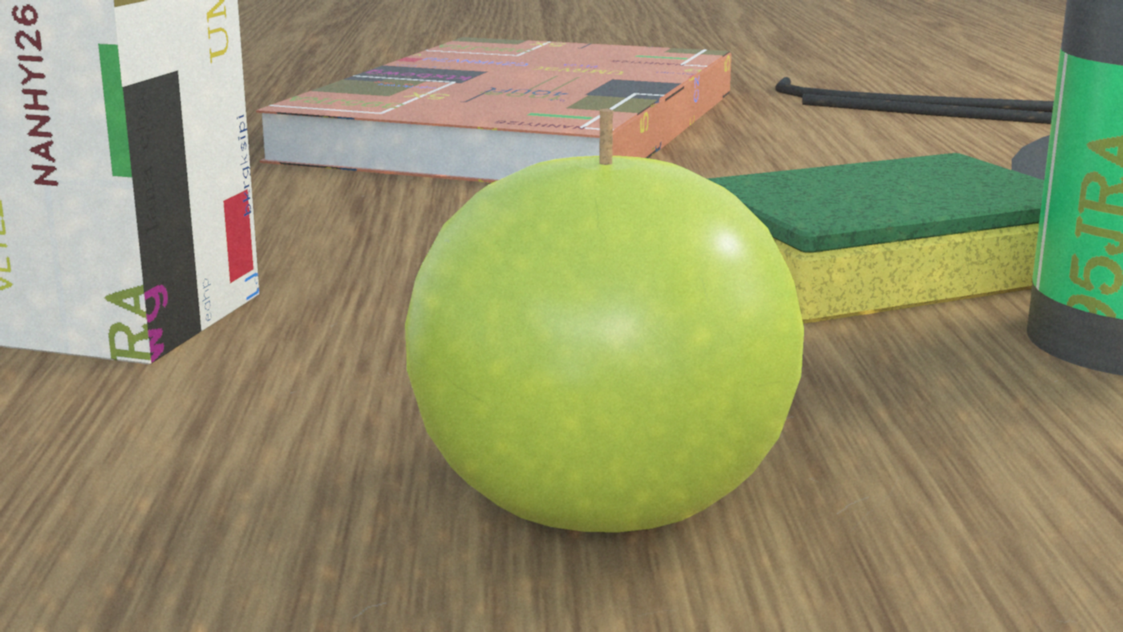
Q: How far away from the viewer does the sponge at [897, 231] sit?
A: 25 centimetres B: 39 centimetres
A: B: 39 centimetres
Q: Any idea how far the sponge at [897, 231] is from the book at [496, 107]?
A: 23 centimetres B: 47 centimetres
A: A: 23 centimetres
Q: Compute the norm of the vector from the spot at [481, 390] to the spot at [731, 228]. A rough figure will do.
A: 5 centimetres.
Q: Range to the book at [496, 107]?
A: 118 centimetres B: 57 centimetres
A: B: 57 centimetres
Q: What's the distance from my viewpoint to the spot at [1064, 95]?
A: 35 centimetres B: 20 centimetres
A: A: 35 centimetres
Q: Camera distance of the spot at [31, 565]?
A: 13 centimetres B: 3 centimetres C: 7 centimetres D: 26 centimetres
A: D: 26 centimetres
Q: Depth estimate for the spot at [13, 143], please.
A: 8 centimetres B: 35 centimetres C: 17 centimetres
A: B: 35 centimetres
Q: How much extra depth does the spot at [267, 240] have over the spot at [229, 38]?
A: 9 centimetres B: 6 centimetres C: 12 centimetres D: 18 centimetres
A: A: 9 centimetres
